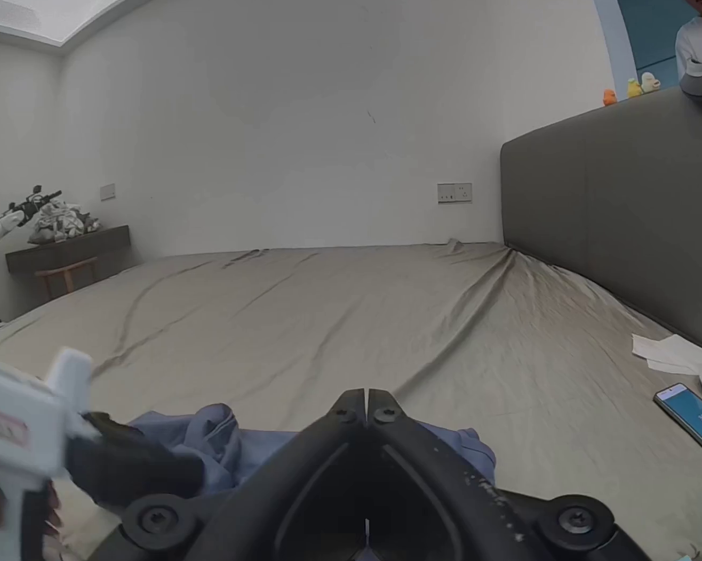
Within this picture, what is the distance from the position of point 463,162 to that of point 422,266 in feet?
2.183

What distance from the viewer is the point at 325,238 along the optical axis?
1526 mm

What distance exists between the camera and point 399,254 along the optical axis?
49.88 inches

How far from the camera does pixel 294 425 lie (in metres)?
0.361

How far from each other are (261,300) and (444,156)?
1.093 meters

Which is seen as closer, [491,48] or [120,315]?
[120,315]

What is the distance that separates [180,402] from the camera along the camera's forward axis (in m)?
0.403

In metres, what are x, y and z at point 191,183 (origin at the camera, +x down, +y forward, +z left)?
(-0.535, 1.509, 0.909)

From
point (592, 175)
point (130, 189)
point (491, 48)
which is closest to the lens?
point (592, 175)

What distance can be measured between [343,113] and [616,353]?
4.712 feet

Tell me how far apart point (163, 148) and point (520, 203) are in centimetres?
192.1

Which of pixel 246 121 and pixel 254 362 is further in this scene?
pixel 246 121

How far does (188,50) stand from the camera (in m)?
1.273

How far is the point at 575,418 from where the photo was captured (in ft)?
0.948

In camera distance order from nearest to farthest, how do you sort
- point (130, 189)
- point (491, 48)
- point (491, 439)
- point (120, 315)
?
point (491, 439)
point (120, 315)
point (491, 48)
point (130, 189)

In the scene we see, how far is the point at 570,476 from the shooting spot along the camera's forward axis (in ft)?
0.711

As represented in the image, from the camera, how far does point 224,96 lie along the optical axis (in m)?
1.350

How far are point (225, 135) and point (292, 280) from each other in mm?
999

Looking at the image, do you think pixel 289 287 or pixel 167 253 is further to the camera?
pixel 167 253

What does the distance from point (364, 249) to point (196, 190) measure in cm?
100.3

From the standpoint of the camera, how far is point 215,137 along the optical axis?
1.422m

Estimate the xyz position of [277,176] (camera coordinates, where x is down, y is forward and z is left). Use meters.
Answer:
(-0.527, 1.455, 0.382)

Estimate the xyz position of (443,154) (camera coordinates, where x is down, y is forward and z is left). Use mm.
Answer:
(-614, 1340, -444)
